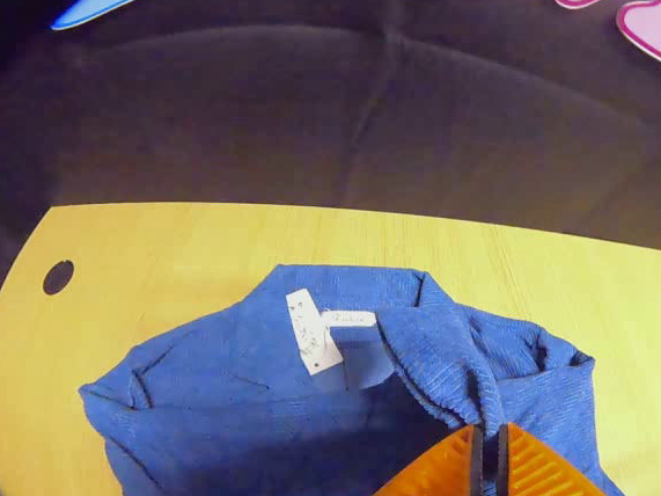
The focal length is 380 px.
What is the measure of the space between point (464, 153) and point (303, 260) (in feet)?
0.737

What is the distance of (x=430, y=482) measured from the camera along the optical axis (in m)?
0.088

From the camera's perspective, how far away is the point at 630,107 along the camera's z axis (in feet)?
0.866

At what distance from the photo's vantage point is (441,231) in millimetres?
469

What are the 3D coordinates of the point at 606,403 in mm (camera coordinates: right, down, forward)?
(281, 189, 278)

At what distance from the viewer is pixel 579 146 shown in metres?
0.329

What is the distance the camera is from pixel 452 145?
37.8 centimetres

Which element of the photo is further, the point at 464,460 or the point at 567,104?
the point at 567,104

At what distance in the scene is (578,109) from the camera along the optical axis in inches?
11.35

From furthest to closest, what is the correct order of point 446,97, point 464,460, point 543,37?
point 446,97 → point 543,37 → point 464,460

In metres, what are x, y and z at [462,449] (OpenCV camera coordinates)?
(0.040, 0.080, 0.105)

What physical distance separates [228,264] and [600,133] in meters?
0.444

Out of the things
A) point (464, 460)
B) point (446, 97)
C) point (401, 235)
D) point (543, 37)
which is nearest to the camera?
point (464, 460)

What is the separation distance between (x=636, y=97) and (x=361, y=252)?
36.5cm

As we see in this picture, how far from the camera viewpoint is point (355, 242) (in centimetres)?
45.5

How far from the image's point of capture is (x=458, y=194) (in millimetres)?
436

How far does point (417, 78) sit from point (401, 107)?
4.1 centimetres

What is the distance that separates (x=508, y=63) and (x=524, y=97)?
45 mm

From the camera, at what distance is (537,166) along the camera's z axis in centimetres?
37.0

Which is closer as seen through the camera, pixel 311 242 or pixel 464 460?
pixel 464 460

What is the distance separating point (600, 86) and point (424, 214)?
0.934 feet

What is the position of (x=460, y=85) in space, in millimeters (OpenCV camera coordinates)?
(107, -185, 319)

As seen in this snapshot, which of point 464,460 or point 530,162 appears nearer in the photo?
point 464,460
